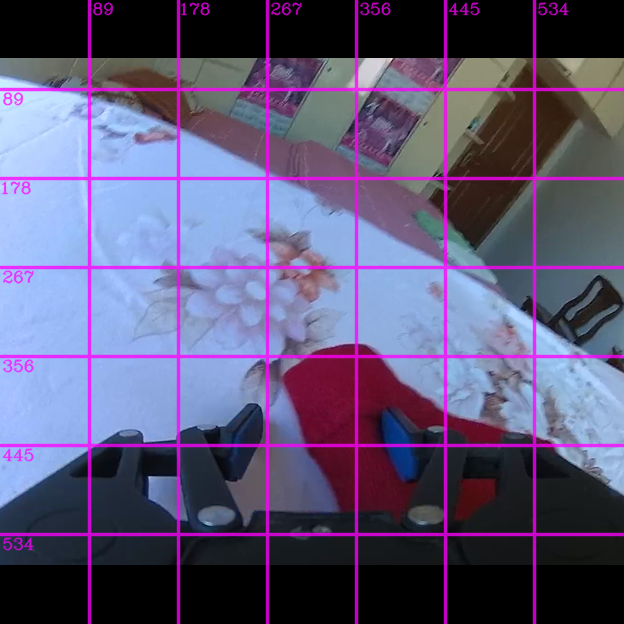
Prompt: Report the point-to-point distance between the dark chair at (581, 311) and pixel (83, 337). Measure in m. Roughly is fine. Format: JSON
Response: {"value_m": 2.9}

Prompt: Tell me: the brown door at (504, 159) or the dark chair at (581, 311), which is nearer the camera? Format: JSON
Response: {"value": "dark chair"}

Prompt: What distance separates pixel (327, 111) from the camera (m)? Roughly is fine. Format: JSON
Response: {"value_m": 2.0}

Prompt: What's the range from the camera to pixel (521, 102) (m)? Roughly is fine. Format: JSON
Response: {"value_m": 2.3}

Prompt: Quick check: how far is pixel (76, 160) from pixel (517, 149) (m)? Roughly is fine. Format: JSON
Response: {"value_m": 3.4}

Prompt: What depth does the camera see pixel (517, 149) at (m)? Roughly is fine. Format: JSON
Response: {"value_m": 2.6}

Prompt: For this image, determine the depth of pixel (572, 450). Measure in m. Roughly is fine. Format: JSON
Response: {"value_m": 0.3}

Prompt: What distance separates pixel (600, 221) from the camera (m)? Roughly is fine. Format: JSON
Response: {"value_m": 2.1}

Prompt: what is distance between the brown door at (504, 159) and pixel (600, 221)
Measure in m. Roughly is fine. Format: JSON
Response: {"value_m": 1.0}

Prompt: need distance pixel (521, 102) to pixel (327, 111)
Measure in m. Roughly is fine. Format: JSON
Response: {"value_m": 1.8}

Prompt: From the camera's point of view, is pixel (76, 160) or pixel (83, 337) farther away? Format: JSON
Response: {"value": "pixel (76, 160)"}

